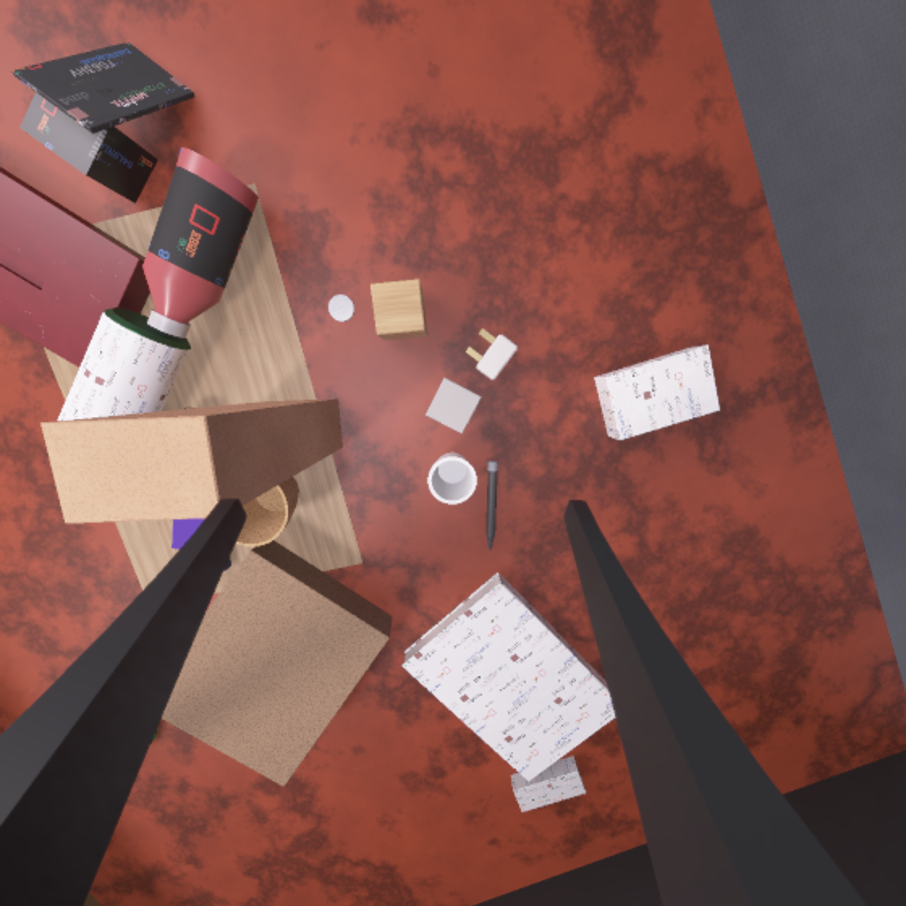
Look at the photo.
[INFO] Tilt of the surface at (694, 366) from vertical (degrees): 90°
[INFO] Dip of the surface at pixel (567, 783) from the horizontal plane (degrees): 2°
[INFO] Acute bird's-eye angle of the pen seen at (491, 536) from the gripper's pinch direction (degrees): 90°
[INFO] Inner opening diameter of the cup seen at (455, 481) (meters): 0.040 m
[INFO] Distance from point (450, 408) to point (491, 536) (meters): 0.152 m
